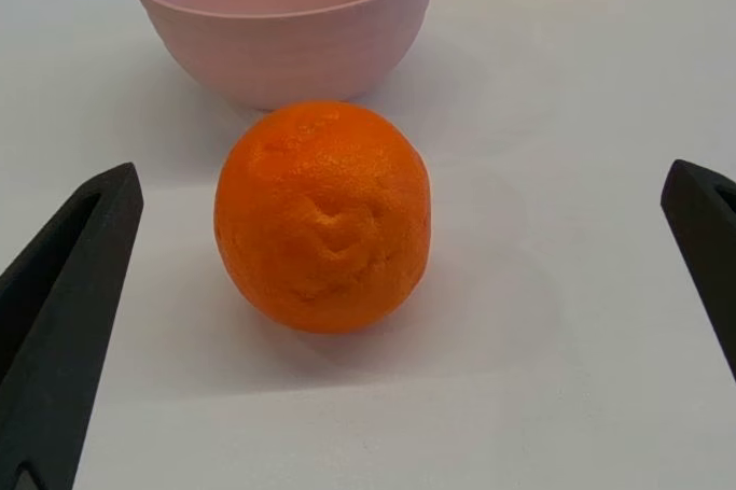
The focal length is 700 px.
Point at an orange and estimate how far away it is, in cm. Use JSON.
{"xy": [322, 191], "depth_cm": 20.9}
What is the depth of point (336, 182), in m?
0.210
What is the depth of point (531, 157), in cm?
32.2
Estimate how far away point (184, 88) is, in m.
0.389
